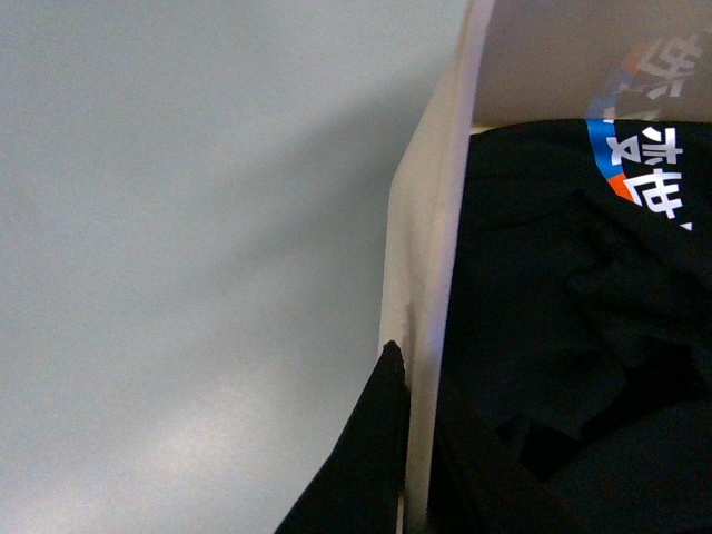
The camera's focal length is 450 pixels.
- the spot at pixel (x=38, y=464) depth (from camera) (cm): 32
- less depth (the hamper @ (x=556, y=335) vs the spot at pixel (x=463, y=464)): spot at pixel (x=463, y=464)
- 3D distance between the hamper @ (x=556, y=335) and the spot at pixel (x=300, y=26) (cm): 28
- the spot at pixel (x=646, y=426) observed depth (cm): 23
- the spot at pixel (x=300, y=26) vs the spot at pixel (x=544, y=363) depth delta (cm): 8
- depth at the spot at pixel (x=71, y=276) (cm): 32
- distance from camera to the spot at pixel (x=22, y=217) (cm): 32
